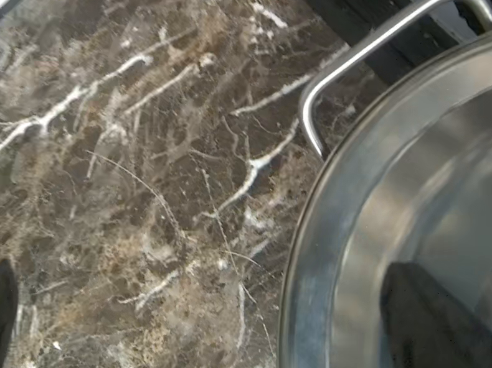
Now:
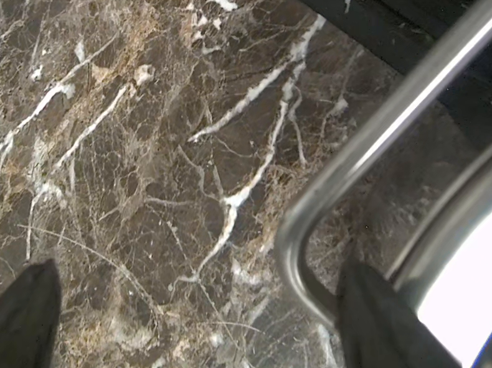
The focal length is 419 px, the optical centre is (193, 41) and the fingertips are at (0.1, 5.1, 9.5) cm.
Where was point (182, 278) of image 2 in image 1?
[205, 213]
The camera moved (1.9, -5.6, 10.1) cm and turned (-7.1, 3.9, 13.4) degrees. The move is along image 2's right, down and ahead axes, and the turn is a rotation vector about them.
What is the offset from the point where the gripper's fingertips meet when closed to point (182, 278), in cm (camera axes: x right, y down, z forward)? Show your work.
In image 1: (205, 213)
Lens distortion: small
Without the rotation = (205, 213) rotated by (7.1, -3.9, -13.4) degrees = (209, 151)
Disparity in y = 151 - 278 = -127 px
Pixels from centre = 151 - 41 = 110 px
Depth = (focal length × move down - pixels from centre × move ahead) / disparity = (419 × (-5.6) - 110 × 10.1) / (-127) = (-2346.4 - 1111) / (-127) = -3457.4 / (-127) = 27.2 cm
Right of the camera ≈ -0.7 cm
Down from the camera ≈ 14.3 cm
From the fingertips = (right, down, depth) - fingertips = (-0.7, 14.3, 27.2) - (0.1, 5.1, 9.5) = (-0.8, 9.2, 17.7) cm
Between the fingers? no
